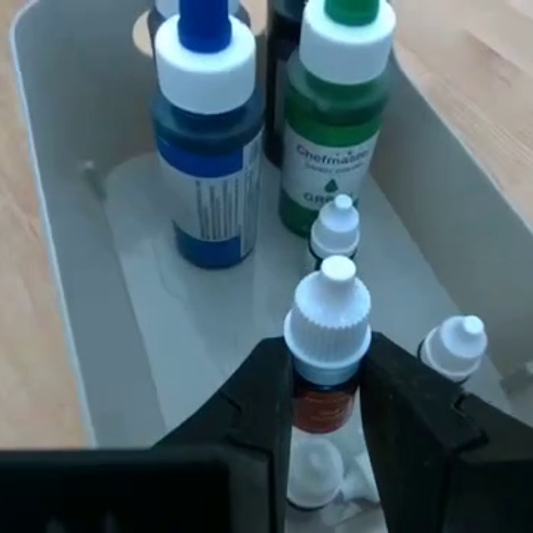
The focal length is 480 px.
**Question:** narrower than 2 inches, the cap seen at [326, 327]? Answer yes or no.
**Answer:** Yes

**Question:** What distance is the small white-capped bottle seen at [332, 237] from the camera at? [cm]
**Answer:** 16.7 centimeters

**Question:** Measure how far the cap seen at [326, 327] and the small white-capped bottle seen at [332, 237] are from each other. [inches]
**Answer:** 3.2 inches

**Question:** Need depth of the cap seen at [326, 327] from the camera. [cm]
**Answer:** 8.9 centimeters

